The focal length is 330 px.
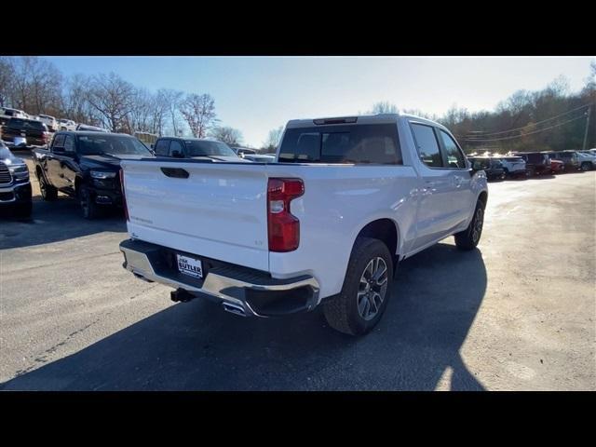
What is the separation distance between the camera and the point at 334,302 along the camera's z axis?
9.39ft

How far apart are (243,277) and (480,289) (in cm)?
352

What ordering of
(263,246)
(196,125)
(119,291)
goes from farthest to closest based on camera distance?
(196,125)
(119,291)
(263,246)

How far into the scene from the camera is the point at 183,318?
11.5 ft

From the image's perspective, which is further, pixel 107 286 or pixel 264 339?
pixel 107 286

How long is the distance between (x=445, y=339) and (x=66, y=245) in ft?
21.8

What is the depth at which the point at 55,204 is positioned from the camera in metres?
9.88

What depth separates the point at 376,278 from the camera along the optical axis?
10.6 ft

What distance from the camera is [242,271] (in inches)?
94.9

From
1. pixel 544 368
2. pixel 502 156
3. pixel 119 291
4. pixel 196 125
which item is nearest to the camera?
pixel 544 368

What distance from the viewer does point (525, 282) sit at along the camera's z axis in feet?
15.1

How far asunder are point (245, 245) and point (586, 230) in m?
9.00

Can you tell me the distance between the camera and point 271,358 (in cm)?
283

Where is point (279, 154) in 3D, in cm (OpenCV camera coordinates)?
(-26, -98, 463)

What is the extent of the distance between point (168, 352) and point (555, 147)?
249 feet

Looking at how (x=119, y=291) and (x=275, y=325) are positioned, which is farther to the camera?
(x=119, y=291)

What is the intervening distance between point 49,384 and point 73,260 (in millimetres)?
3494

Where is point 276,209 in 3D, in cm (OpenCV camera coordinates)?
(-15, -10, 218)

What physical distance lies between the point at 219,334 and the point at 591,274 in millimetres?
5480

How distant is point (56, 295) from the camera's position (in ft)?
13.4

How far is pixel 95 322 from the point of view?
11.2 ft

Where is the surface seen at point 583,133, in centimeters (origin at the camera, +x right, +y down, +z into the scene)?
(5041, -1587, 5791)
